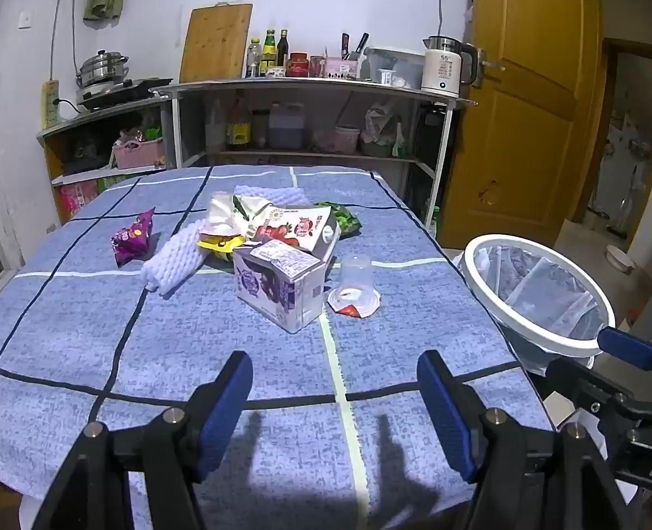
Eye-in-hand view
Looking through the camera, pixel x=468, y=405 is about 3.0 in away.
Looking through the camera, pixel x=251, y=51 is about 43.4 in away.
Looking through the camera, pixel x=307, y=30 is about 43.1 in away.
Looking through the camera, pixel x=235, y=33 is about 40.9 in away.
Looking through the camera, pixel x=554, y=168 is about 45.4 in away.
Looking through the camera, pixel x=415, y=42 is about 44.6 in away.
